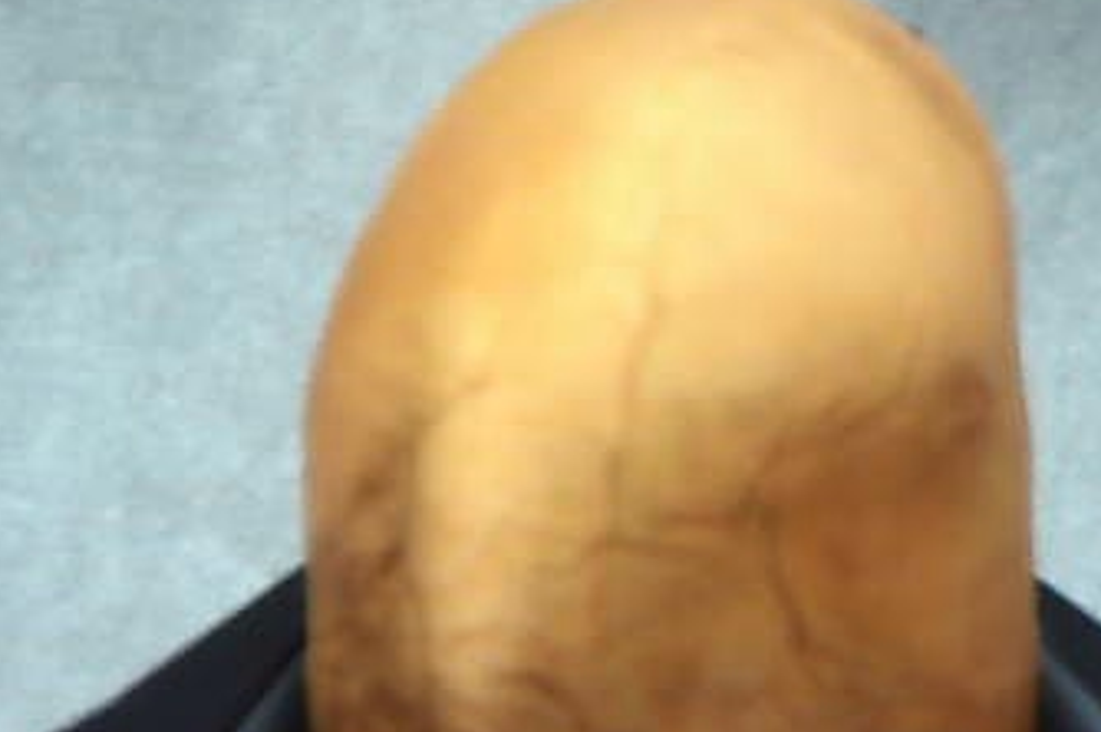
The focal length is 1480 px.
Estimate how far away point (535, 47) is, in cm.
9.6
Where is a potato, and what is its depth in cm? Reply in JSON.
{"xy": [677, 638], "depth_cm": 8.3}
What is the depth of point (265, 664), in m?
0.102
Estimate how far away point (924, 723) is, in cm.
8.9
